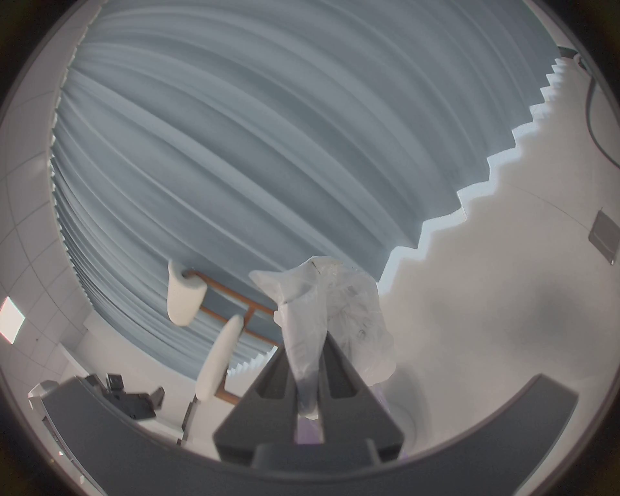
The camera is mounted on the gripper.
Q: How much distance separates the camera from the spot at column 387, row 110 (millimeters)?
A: 349
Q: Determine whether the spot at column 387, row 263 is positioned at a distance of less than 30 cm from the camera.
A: Nope
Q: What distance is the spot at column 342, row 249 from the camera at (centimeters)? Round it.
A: 59
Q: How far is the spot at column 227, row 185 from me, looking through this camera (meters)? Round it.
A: 0.57
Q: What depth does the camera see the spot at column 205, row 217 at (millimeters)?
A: 548
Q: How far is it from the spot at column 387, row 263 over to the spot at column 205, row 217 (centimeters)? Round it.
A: 75
